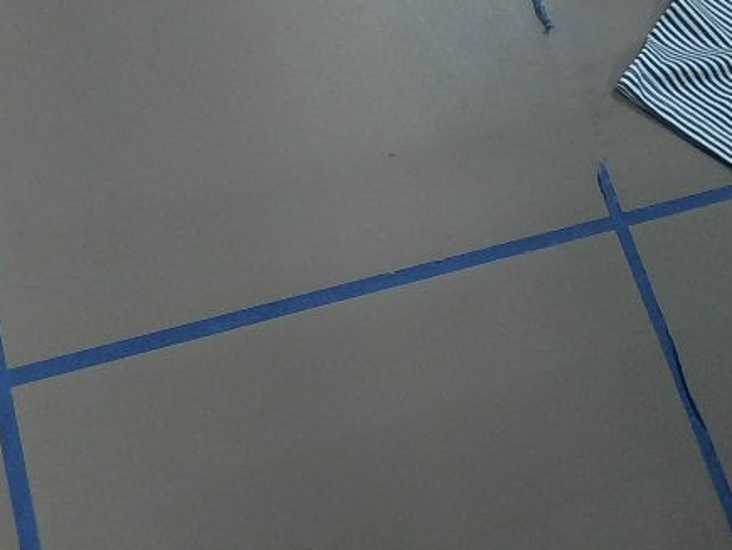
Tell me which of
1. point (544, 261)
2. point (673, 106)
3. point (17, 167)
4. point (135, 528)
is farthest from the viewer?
point (673, 106)

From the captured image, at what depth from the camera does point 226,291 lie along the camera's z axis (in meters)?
0.466

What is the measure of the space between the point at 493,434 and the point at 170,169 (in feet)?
0.839

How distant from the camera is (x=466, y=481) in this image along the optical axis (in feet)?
1.558

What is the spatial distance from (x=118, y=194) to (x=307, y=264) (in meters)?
0.121

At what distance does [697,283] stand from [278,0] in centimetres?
34.4

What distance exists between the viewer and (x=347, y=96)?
20.25 inches

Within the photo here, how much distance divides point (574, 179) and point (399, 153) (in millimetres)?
125

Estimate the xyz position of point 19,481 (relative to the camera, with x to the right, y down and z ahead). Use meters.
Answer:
(-0.185, 0.110, 0.417)

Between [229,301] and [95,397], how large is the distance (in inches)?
3.63

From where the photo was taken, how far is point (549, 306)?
1.686ft

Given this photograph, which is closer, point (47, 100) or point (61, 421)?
point (61, 421)

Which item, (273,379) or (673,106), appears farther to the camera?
(673,106)

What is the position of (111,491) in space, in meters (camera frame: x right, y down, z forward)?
(-0.138, 0.118, 0.427)

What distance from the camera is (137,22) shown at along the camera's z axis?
49.1 centimetres

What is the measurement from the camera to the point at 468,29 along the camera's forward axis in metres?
0.549

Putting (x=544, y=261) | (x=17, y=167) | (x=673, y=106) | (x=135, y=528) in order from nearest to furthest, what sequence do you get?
1. (x=135, y=528)
2. (x=17, y=167)
3. (x=544, y=261)
4. (x=673, y=106)

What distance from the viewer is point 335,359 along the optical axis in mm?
473

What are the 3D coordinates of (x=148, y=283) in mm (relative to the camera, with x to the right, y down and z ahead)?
(-128, 5, 456)

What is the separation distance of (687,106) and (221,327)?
0.372m

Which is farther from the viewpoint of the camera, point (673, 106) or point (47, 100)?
point (673, 106)

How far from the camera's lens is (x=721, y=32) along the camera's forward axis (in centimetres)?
59.7

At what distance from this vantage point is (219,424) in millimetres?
448
